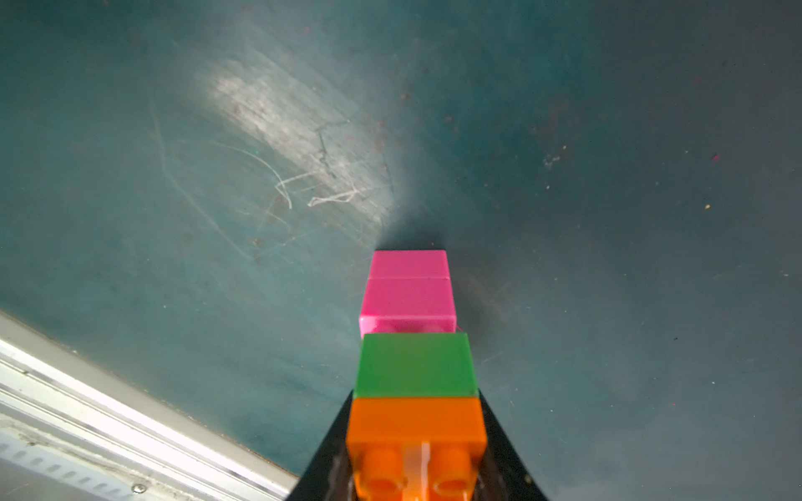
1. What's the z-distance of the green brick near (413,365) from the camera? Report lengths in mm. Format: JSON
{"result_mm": 80}
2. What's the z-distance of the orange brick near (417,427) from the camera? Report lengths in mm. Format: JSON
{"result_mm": 68}
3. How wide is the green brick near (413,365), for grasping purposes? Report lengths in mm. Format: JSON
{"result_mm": 17}
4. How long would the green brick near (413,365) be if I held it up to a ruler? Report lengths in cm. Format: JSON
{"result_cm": 3}
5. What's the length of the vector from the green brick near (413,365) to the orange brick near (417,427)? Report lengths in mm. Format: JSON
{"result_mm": 15}
